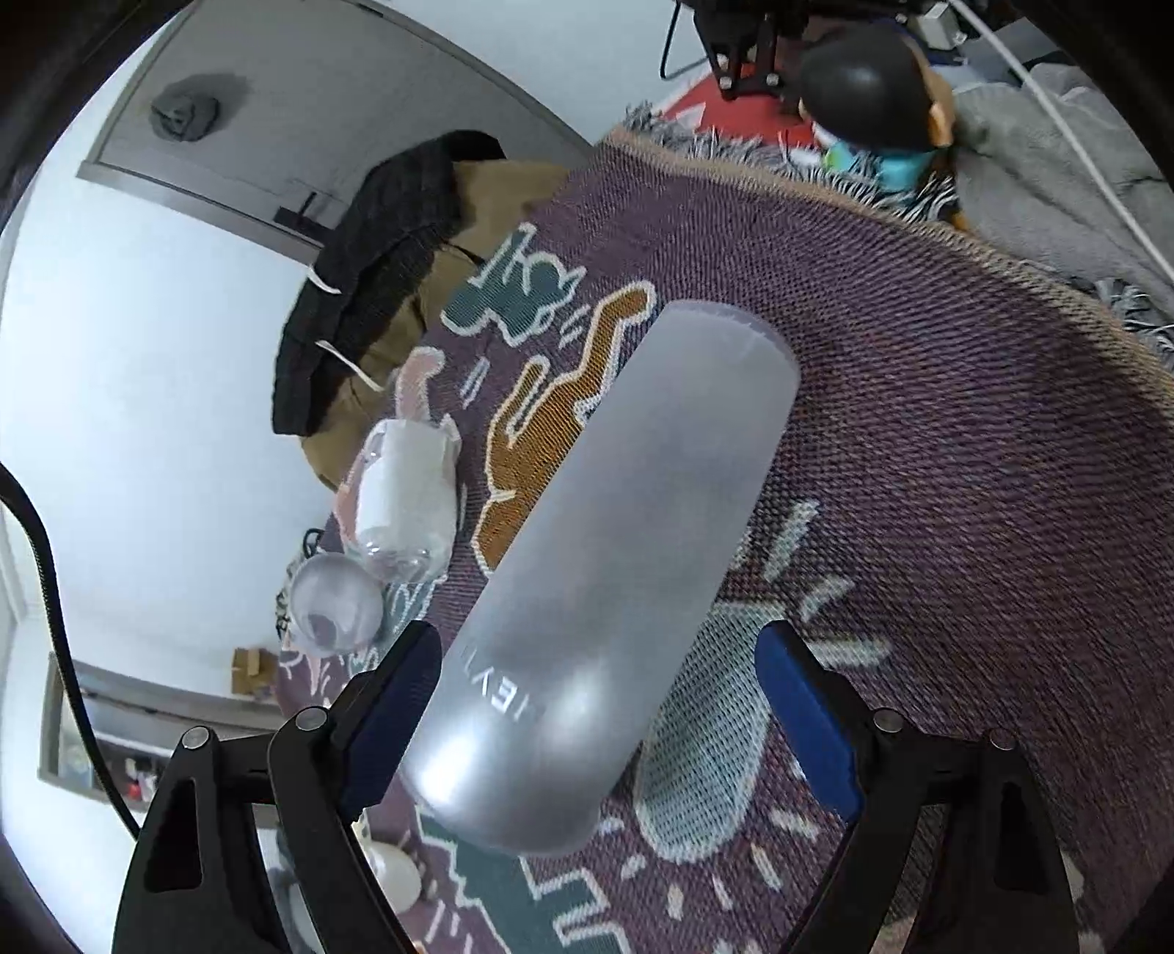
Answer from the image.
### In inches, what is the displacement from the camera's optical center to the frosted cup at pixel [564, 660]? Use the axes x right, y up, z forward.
(-0.3, -1.6, 4.6)

